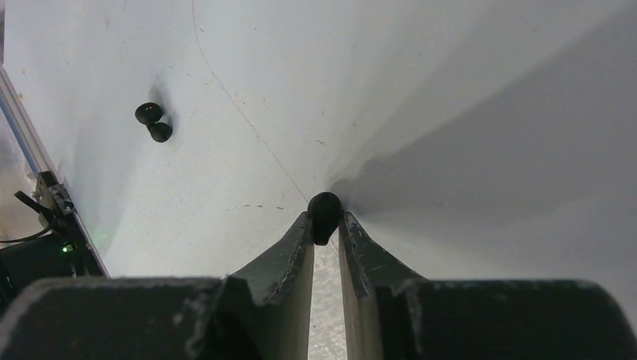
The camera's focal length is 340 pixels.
Query: Answer this for the image: the surface at 194,80 closer to the camera than the surface at 523,238? True or false?
Result: false
Query: how far between the surface at 523,238 and the surface at 138,256
[millimeters]
Result: about 312 mm
Query: Give an estimate of the distance between the surface at 33,21 and the surface at 371,72. [millimeters]
Result: about 366 mm
